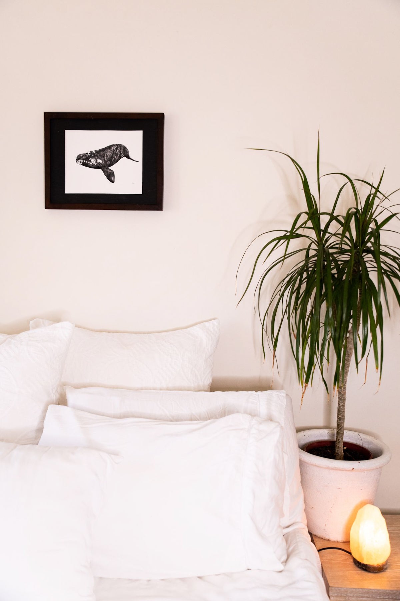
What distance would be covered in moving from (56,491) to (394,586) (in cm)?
92

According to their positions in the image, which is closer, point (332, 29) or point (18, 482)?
point (18, 482)

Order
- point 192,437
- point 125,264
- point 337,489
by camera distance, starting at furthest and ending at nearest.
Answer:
1. point 125,264
2. point 337,489
3. point 192,437

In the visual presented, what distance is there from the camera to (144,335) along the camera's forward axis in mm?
1595

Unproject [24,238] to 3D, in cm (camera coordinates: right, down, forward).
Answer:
(-65, -23, 171)

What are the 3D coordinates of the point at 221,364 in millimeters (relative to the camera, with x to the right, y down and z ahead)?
(81, 236, 1706)

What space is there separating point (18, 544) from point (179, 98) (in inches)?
56.5

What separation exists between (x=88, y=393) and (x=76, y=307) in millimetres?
465

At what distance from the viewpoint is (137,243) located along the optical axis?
5.54ft

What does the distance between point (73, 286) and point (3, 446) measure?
2.37 feet

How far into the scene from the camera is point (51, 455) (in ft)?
3.60

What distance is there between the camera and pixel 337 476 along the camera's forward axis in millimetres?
1407

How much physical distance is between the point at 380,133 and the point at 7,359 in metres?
1.44

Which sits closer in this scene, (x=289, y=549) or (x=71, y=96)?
(x=289, y=549)

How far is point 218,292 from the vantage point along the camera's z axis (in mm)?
1684

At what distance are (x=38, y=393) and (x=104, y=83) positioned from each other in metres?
1.10

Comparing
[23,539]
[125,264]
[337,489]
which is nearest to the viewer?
[23,539]

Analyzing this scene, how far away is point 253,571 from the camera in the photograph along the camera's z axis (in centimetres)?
111

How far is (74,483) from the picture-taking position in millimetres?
1062

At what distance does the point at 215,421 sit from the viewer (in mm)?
1226

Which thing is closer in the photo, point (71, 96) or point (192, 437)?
point (192, 437)

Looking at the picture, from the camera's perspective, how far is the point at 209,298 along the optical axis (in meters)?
1.69

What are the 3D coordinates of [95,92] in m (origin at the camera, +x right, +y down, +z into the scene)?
(-0.38, -0.75, 1.66)
